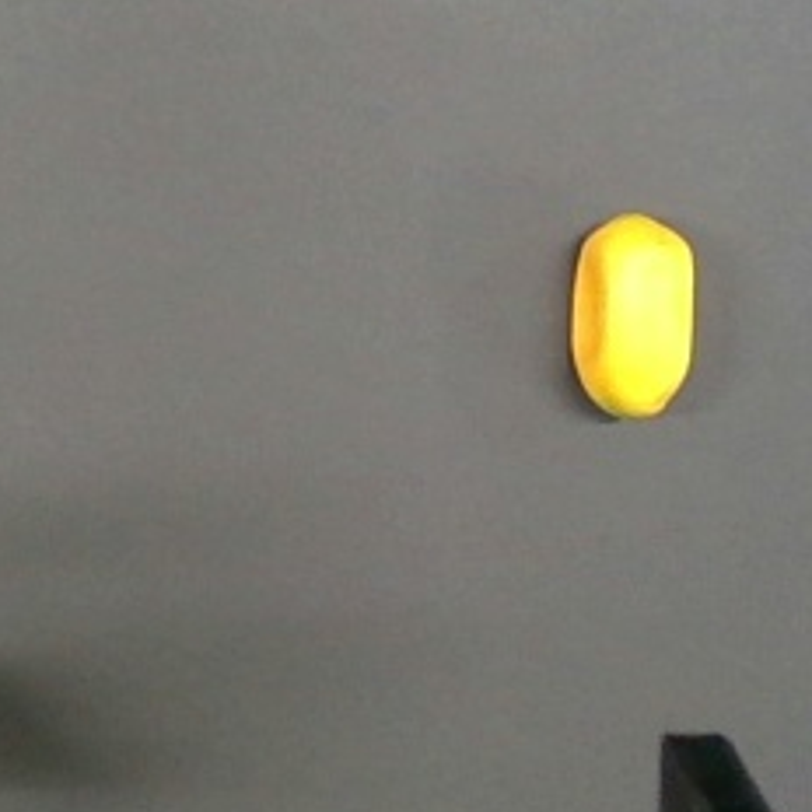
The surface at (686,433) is 0.000 meters above the table.
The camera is 0.573 meters above the table.
